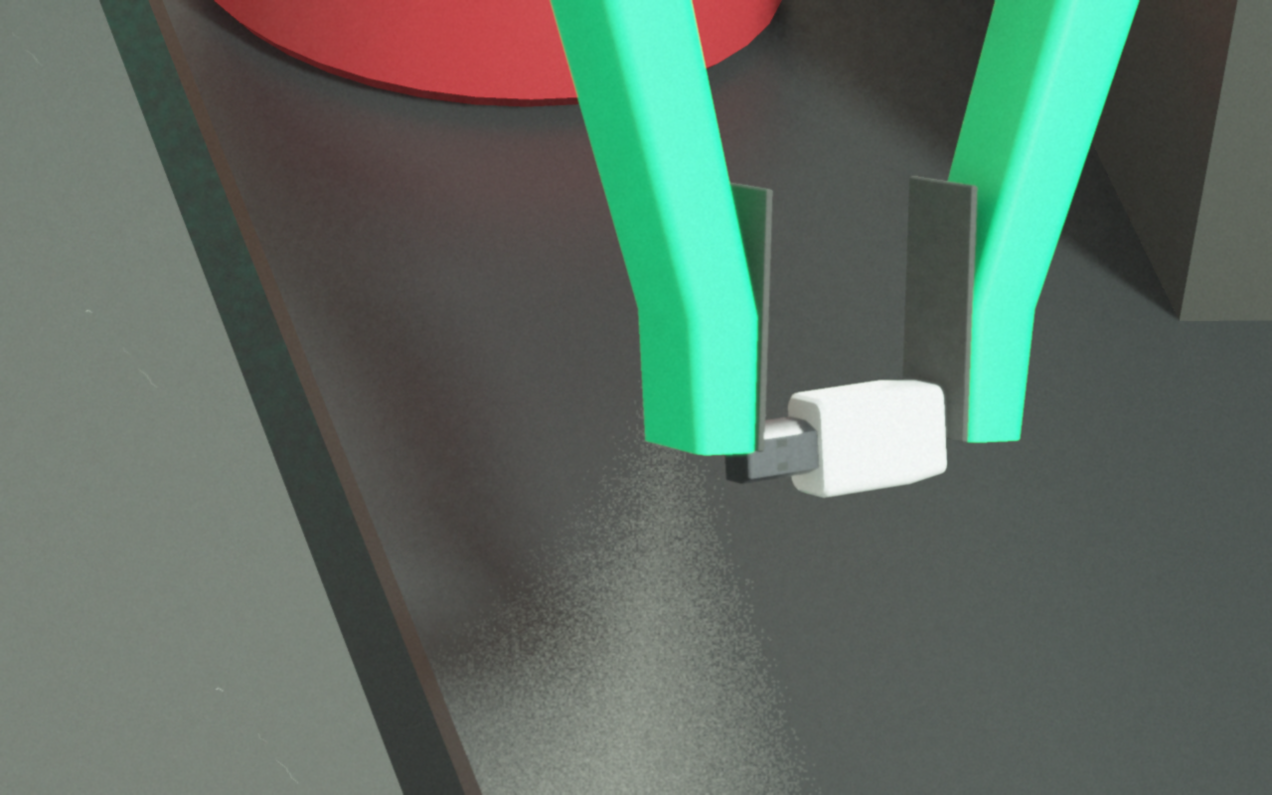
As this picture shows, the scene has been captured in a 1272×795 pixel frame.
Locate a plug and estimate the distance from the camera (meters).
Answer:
(851, 439), 0.763 meters

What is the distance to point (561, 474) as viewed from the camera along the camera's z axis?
0.905 metres

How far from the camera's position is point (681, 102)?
737 millimetres

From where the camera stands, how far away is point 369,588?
2.898 ft

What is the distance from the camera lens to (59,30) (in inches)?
95.99

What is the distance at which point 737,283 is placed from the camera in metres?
0.746

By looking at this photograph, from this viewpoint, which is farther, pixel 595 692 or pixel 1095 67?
pixel 595 692

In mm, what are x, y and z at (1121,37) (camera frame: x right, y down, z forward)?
(72, -54, 772)

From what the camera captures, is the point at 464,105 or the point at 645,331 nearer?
the point at 645,331

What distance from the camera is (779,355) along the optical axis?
0.945m

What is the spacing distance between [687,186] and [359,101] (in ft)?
0.912

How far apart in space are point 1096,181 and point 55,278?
4.217 feet

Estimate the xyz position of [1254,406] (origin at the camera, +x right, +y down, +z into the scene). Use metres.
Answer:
(0.113, 0.002, 0.946)

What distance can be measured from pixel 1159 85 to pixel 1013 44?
210mm

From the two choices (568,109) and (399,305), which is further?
(568,109)

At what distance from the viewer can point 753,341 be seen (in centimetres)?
74.9

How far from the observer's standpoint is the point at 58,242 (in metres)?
2.276

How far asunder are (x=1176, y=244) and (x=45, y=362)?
1271mm
